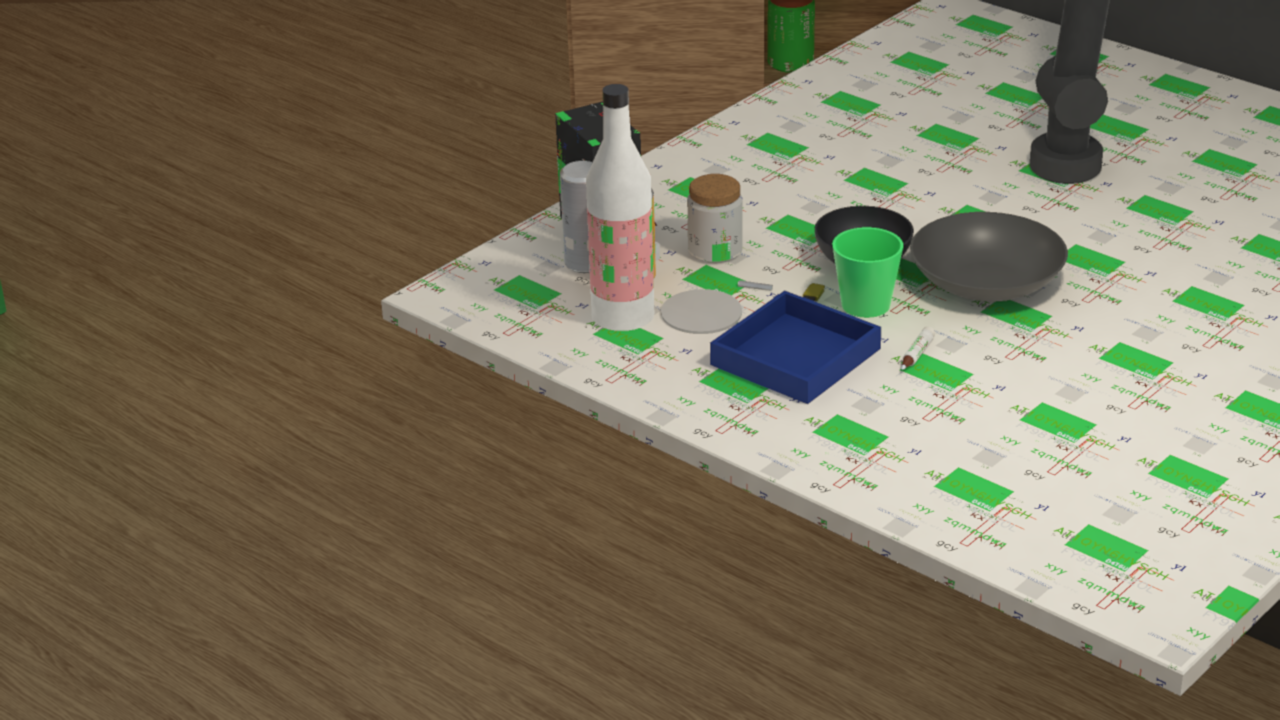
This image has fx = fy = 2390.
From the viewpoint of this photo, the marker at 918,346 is 2.8 m away.
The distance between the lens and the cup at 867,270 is 2.8 m.
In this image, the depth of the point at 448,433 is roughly 4.4 m.
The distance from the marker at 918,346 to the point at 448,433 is 1.7 m.
